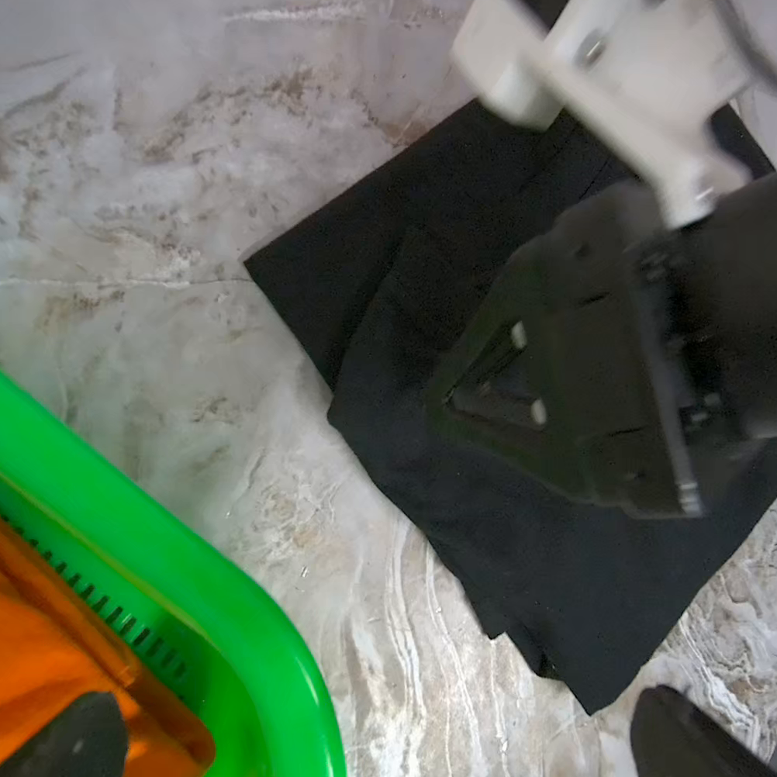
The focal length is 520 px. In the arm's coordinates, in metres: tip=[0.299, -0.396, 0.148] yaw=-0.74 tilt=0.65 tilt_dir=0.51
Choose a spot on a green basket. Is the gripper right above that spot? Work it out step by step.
Green basket: pixel (254, 682)
Spot straight below the gripper: (312, 591)
Gap right in the image ~ -0.023 m
Gap up in the image ~ -0.014 m
Image right, in the arm's axes = (cos(yaw), sin(yaw)) = (cos(-0.74), sin(-0.74)) = (0.738, -0.674)
Image up, in the arm's axes = (-sin(yaw), cos(yaw)) = (0.674, 0.738)
Move = gap right * image right + gap up * image up = -0.023 * (0.738, -0.674) + (-0.014) * (0.674, 0.738) = (-0.026, 0.005) m
Target = tip + move = (0.299, -0.396) + (-0.026, 0.005) = (0.273, -0.391) m
Distance to move = sqrt((-0.026)**2 + 0.005**2) = 0.026 m
Lined up (within 0.02 m)? 0.026 >= 0.02, so no
